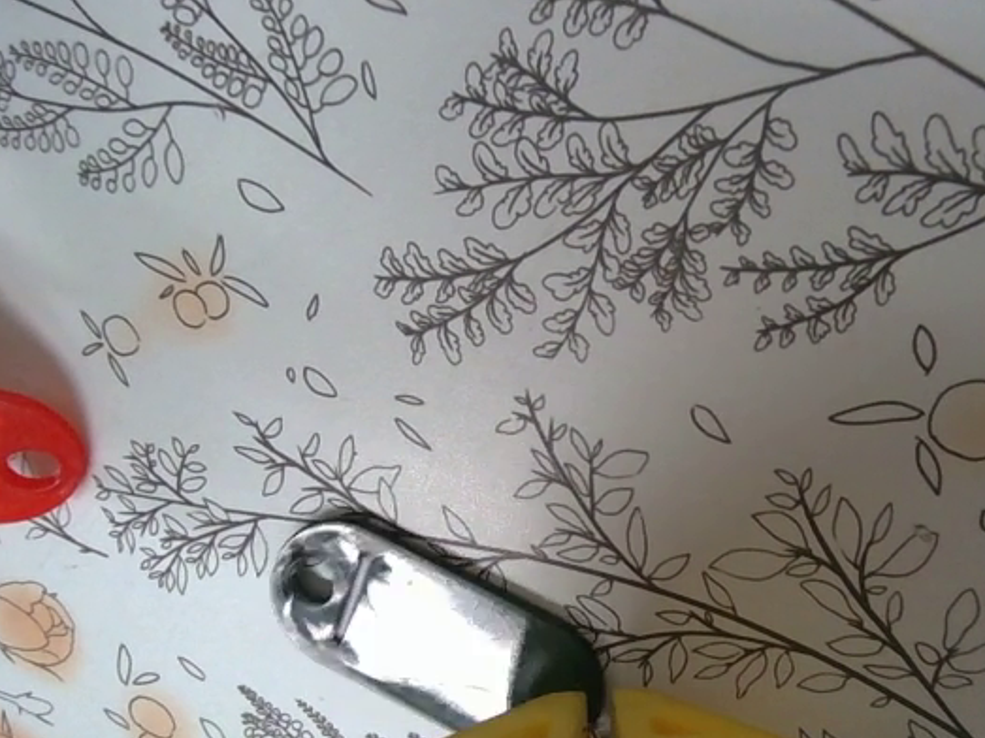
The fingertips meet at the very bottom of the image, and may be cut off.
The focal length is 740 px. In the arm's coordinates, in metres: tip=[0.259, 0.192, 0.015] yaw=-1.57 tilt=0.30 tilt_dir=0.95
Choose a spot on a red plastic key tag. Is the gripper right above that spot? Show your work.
Red plastic key tag: at (21, 452)
Spot straight below the gripper: (610, 698)
Offset right in the image: about -0.089 m
Offset up in the image: about 0.030 m
Image right, in the arm's axes = (cos(yaw), sin(yaw)) = (cos(-1.57), sin(-1.57)) = (0.001, -1.000)
Image up, in the arm's axes = (-sin(yaw), cos(yaw)) = (1.000, 0.001)
Move = offset right * image right + offset up * image up = -0.089 * (0.001, -1.000) + 0.030 * (1.000, 0.001) = (0.030, 0.089) m
New position = tip + move = (0.259, 0.192) + (0.030, 0.089) = (0.289, 0.281) m
Distance to move = sqrt(0.030^2 + 0.089^2) = 0.094 m
Lined up (within 0.02 m)? 0.094 >= 0.02, so no
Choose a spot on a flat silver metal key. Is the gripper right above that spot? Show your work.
Flat silver metal key: at (407, 629)
Spot straight below the gripper: (610, 698)
Offset right in the image: about -0.029 m
Offset up in the image: about 0.007 m
Image right, in the arm's axes = (cos(yaw), sin(yaw)) = (cos(-1.57), sin(-1.57)) = (0.001, -1.000)
Image up, in the arm's axes = (-sin(yaw), cos(yaw)) = (1.000, 0.001)
Move = offset right * image right + offset up * image up = -0.029 * (0.001, -1.000) + 0.007 * (1.000, 0.001) = (0.007, 0.029) m
New position = tip + move = (0.259, 0.192) + (0.007, 0.029) = (0.266, 0.221) m
Distance to move = sqrt(0.007^2 + 0.029^2) = 0.030 m
Lined up (within 0.02 m)? 0.030 >= 0.02, so no
